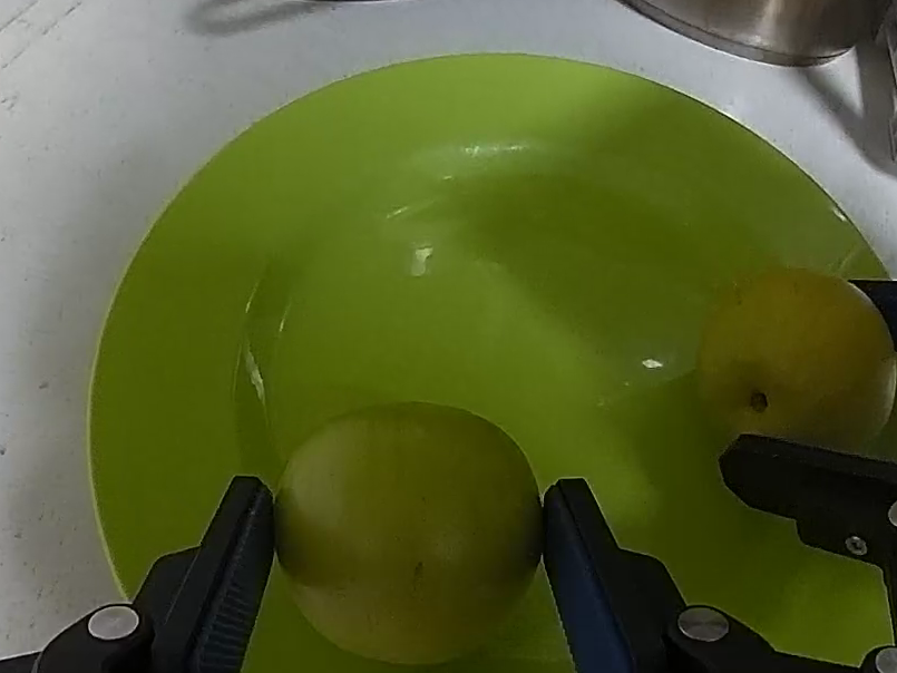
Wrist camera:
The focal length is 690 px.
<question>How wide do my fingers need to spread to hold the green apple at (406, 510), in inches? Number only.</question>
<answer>1.7</answer>
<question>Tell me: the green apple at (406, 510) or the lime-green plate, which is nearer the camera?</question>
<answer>green apple</answer>
